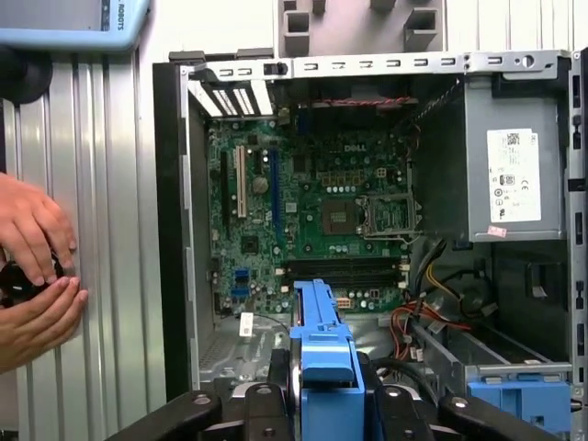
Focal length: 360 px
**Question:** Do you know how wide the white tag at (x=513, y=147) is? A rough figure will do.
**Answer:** around 4 cm

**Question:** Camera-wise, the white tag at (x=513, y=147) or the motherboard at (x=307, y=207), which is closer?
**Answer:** the white tag

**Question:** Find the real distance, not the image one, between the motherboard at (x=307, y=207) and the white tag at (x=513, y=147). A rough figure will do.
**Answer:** around 23 cm

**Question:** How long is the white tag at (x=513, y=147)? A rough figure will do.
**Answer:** around 8 cm

